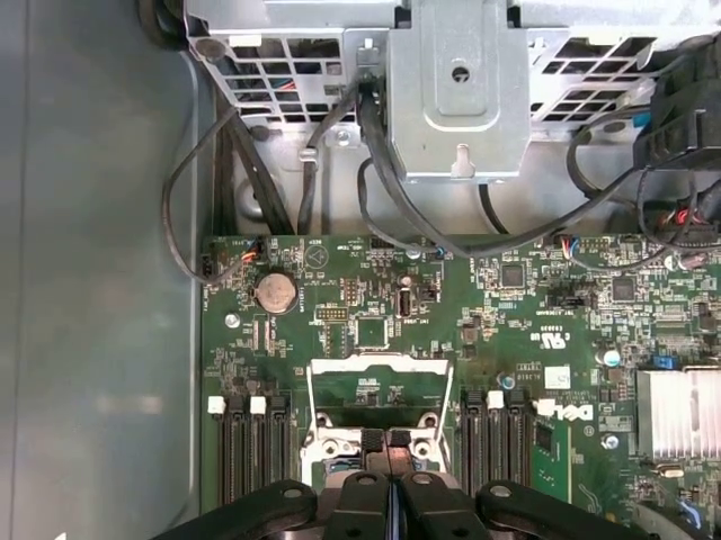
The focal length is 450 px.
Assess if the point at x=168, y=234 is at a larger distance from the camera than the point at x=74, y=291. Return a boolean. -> true
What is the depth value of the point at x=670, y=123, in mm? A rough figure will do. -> 168
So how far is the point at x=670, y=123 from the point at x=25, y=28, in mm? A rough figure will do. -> 213
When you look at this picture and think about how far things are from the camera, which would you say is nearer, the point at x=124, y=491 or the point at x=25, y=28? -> point at x=25, y=28
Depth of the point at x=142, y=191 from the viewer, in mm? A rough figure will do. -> 178
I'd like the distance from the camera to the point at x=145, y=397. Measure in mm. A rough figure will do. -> 180
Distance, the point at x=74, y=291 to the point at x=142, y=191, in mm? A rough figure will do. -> 57
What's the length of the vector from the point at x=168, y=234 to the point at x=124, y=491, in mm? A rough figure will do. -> 102
